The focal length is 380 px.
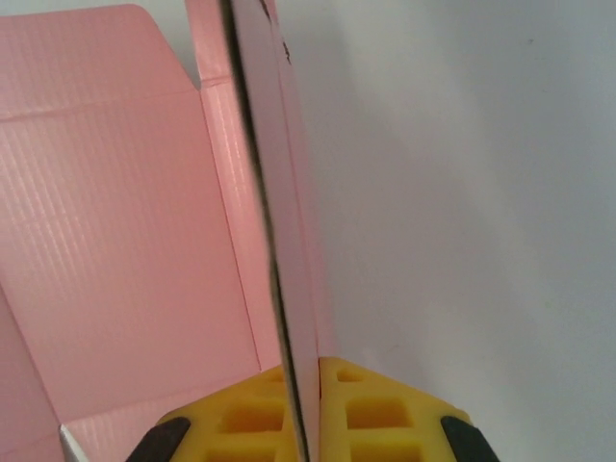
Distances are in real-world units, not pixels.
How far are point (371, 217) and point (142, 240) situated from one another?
0.380 ft

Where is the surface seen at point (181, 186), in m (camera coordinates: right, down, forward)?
(-0.058, -0.020, 0.169)

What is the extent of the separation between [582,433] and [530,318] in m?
0.076

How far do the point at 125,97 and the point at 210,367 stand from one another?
0.128 meters

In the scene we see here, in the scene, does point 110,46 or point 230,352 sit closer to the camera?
point 110,46

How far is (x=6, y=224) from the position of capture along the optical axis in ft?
0.499

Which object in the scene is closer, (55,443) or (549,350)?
(55,443)

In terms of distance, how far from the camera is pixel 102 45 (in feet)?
0.485

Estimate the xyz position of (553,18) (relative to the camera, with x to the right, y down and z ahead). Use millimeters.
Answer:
(151, -131, 230)

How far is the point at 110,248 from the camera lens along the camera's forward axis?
6.51 inches

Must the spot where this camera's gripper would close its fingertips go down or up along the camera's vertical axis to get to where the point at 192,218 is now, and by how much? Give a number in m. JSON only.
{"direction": "up", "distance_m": 0.041}

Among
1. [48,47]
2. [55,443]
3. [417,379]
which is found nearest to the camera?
[48,47]

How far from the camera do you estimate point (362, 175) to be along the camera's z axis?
0.679 feet

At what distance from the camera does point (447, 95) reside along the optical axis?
217 millimetres

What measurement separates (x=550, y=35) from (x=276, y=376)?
26.4 cm

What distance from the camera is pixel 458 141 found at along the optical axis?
217 millimetres

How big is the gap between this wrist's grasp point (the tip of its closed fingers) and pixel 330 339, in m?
0.109

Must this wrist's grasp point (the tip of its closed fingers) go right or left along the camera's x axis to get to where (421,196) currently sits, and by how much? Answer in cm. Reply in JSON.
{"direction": "right", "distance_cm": 6.2}

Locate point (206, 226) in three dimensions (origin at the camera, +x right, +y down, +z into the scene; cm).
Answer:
(-4.8, -0.2, 17.5)

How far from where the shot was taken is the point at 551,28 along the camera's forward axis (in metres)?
0.230

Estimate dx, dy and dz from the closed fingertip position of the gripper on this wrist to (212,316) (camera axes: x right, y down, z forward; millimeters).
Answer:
(-48, 6, 88)

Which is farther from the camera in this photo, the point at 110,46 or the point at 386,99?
the point at 386,99

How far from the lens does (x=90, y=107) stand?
0.497 ft

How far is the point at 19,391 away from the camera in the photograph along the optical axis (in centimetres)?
16.1

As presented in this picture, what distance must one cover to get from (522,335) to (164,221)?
20.7 centimetres

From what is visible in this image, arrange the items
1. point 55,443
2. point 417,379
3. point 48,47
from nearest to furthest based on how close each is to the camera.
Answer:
point 48,47 → point 55,443 → point 417,379

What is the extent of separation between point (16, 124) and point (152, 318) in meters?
0.097
